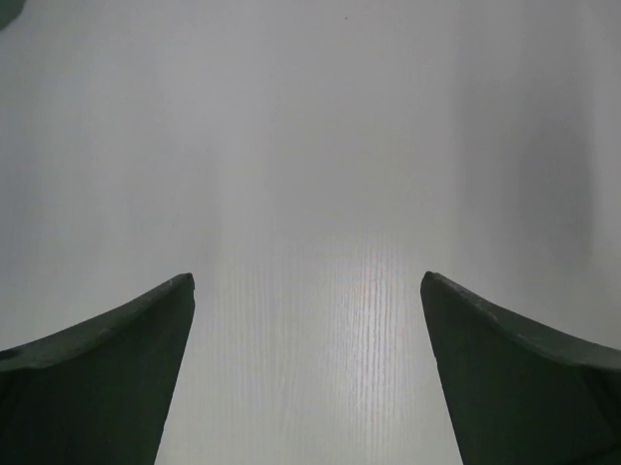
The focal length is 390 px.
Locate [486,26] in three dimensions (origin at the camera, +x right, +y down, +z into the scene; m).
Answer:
(0.167, -0.196, 0.357)

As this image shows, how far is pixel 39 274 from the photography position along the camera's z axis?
27.2 cm

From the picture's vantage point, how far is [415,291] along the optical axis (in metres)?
0.33

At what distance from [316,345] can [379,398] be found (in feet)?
0.24

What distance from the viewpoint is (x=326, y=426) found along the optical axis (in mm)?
312

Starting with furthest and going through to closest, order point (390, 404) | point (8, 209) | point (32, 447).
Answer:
1. point (390, 404)
2. point (8, 209)
3. point (32, 447)

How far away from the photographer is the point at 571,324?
0.37 m

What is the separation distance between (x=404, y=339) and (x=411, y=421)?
7.2 cm

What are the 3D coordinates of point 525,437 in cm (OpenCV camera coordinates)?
(4.4, 4.2, 7.7)

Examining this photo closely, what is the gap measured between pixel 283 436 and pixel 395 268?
166 millimetres

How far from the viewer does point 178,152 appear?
0.969 ft

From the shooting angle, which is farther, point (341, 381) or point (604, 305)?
point (604, 305)

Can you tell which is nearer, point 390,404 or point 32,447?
point 32,447

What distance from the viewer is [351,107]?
0.33 meters

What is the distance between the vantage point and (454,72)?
13.68 inches

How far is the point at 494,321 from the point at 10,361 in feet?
0.34

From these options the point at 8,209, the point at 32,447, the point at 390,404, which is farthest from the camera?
the point at 390,404

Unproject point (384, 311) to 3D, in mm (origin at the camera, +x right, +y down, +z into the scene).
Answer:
(64, 68, 326)

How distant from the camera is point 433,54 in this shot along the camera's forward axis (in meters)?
0.34

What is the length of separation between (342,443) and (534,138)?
330 mm

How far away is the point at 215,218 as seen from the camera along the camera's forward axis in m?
0.30

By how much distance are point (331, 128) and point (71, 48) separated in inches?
8.13

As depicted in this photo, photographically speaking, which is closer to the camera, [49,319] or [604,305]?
[49,319]
